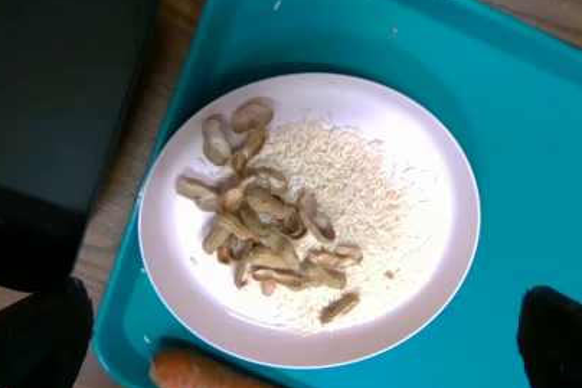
Project the fingertip-to-plate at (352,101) vector onto the approach axis: how long is it? Round it.
Answer:
16cm.
Gripper needs to go left or right to reach the carrot?
Answer:
Left.
by how far is the carrot above or below the gripper axis in the wrist cam image
Round it.
Answer:
19cm down.
